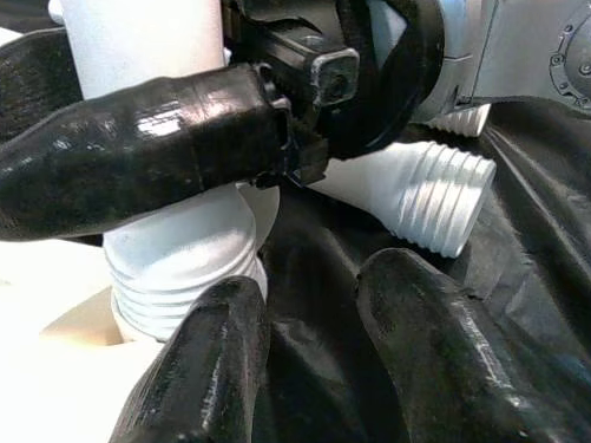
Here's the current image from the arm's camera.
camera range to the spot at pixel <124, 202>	9 cm
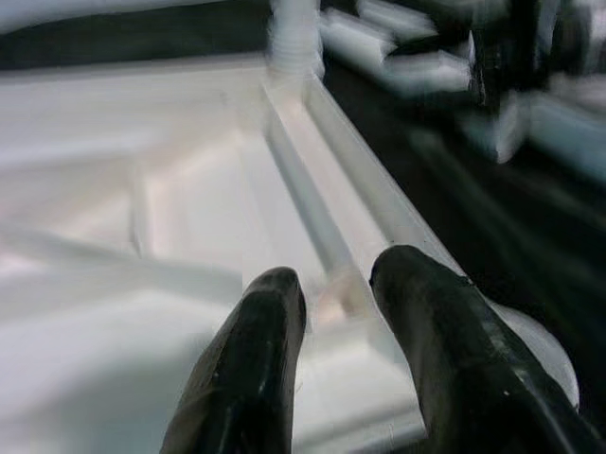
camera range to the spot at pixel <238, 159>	31 cm
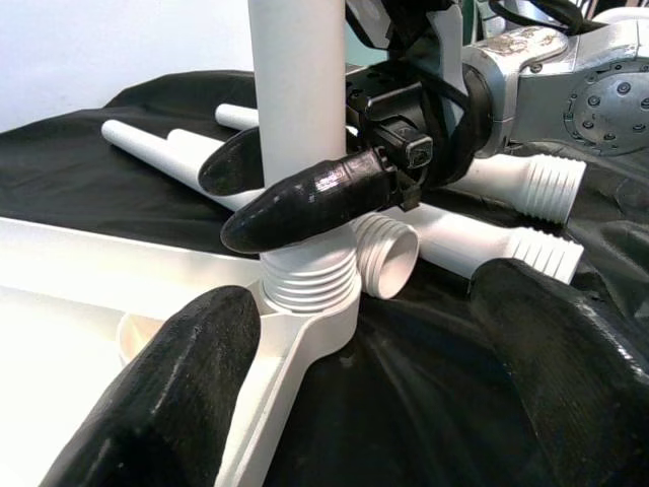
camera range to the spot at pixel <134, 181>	38 cm
